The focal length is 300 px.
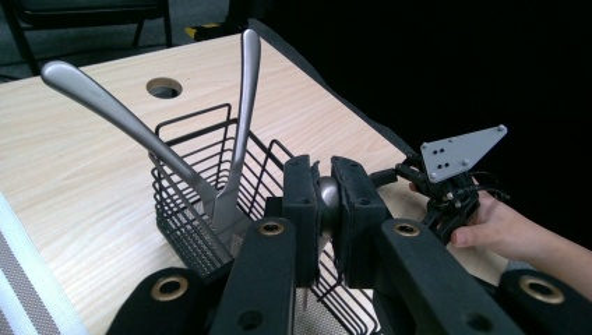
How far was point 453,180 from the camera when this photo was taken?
0.32 meters

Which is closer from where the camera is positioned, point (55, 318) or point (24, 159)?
point (55, 318)

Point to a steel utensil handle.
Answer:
(328,200)

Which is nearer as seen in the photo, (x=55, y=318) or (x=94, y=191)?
(x=55, y=318)

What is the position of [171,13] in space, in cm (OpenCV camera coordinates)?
(-71.5, -88.4, 172.0)

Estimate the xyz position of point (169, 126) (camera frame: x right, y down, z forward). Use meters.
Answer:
(-0.168, -0.055, 0.402)

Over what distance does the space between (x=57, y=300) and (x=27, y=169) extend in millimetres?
148

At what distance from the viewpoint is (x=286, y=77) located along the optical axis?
0.55m

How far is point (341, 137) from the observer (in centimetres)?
48.4

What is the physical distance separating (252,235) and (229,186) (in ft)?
0.60

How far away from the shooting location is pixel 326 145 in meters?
0.46

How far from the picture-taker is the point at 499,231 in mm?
339

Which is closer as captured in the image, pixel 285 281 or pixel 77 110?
pixel 285 281

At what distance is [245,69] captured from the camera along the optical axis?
23.8 centimetres

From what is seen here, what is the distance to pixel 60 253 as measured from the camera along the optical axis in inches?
10.76

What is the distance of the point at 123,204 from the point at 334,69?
1226 millimetres

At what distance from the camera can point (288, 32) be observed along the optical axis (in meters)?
1.54

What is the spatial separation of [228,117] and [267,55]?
1.187ft
